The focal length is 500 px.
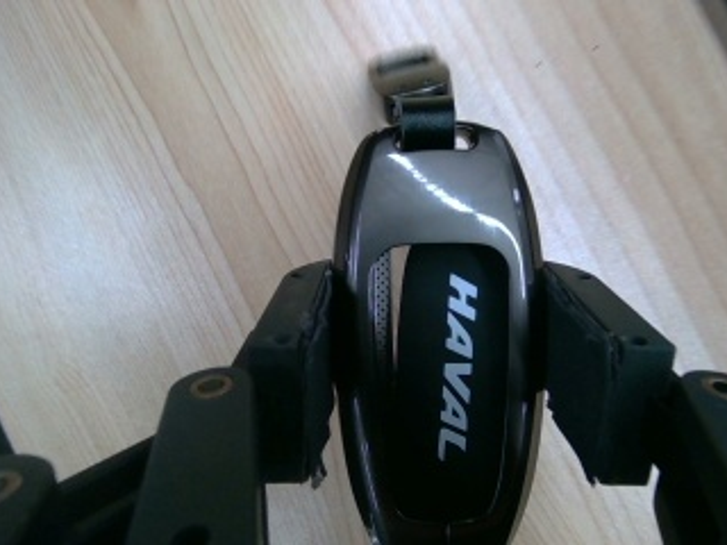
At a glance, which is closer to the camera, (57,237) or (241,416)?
(241,416)

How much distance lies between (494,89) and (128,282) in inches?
5.15

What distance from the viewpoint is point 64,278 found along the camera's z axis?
0.540 feet

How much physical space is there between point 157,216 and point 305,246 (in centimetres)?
4.9

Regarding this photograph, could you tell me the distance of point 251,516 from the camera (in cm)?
4.8

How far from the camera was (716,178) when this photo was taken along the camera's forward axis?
14.4 centimetres

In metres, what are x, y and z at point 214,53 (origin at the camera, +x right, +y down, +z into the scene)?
(-0.047, -0.070, 0.160)

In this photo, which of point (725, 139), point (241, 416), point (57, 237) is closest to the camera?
point (241, 416)

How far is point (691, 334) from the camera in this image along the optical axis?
14.5 cm

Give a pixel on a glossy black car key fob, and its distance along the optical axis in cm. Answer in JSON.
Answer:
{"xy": [448, 364], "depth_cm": 8.3}

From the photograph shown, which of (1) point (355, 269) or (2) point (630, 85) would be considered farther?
(2) point (630, 85)

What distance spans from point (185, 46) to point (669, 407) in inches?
6.52

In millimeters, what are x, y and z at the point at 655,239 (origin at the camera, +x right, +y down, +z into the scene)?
(90, -10, 146)

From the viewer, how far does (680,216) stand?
145mm

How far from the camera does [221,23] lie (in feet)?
0.526

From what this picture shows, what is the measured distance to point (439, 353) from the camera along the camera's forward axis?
0.083m

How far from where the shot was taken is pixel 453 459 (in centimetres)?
8.4

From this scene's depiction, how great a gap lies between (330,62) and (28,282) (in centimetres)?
12.0
